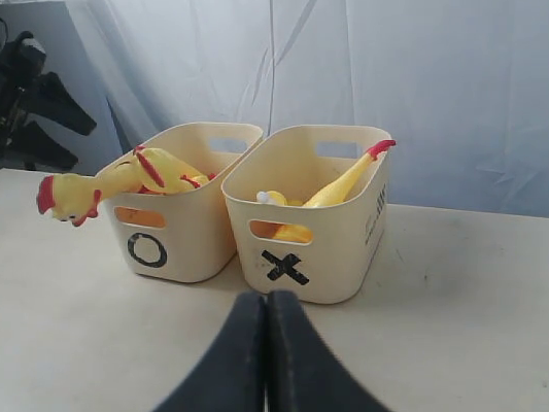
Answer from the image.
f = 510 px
- Tell me how much more distant the point at 411,247 is than the point at 331,219. (in meters) Answer in a sentence.
- The point at 411,247 is farther from the camera than the point at 331,219 by 0.158 meters.
- Looking at this photo, what's the depth of the point at 202,110 in meters? Answer in a sentence.
- The camera is separated from the point at 202,110 by 1.117 meters.
- closer to camera: the point at 225,198 or the point at 337,150? Answer in a sentence.
- Of the point at 225,198 and the point at 337,150, the shallower in depth is the point at 225,198.
